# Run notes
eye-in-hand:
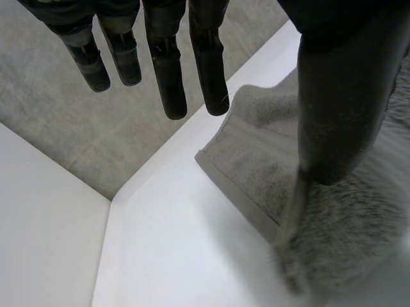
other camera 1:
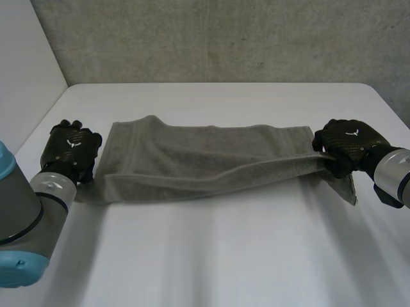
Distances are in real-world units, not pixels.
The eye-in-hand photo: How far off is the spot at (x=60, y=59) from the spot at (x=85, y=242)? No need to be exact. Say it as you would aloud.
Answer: Forty-two centimetres
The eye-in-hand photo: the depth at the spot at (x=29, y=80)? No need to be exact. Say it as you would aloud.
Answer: Fifty-eight centimetres
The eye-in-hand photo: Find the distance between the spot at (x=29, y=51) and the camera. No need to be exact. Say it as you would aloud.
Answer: Fifty-six centimetres
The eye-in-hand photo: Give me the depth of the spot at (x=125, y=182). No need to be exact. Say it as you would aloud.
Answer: Seventy centimetres
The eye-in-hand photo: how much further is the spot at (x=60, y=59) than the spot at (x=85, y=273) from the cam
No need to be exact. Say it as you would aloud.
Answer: Sixteen centimetres
